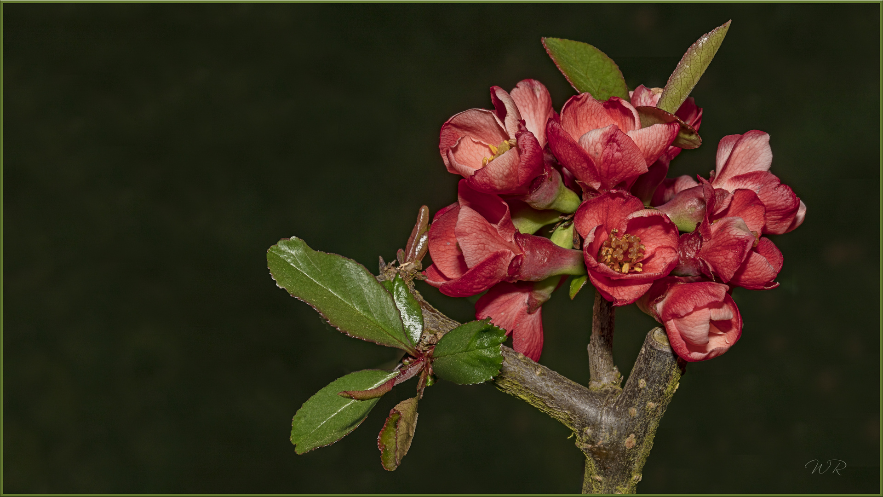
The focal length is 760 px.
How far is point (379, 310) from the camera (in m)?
0.187
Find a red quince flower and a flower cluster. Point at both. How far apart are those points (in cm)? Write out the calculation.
Red quince flower: at (489, 248), depth ≈ 17.2 cm
Flower cluster: at (604, 215), depth ≈ 17.3 cm
Gap in the image plane ≈ 2.7 cm
Depth gap = 17.3 - 17.2 = 0.1 cm
Straight-line distance = √(gap in the image plane² + depth gap²) = √(2.7² + 0.1²) = 2.7 cm
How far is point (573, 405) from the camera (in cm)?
20.9
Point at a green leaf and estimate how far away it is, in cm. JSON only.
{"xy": [339, 293], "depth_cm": 18.6}
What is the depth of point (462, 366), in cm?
17.8
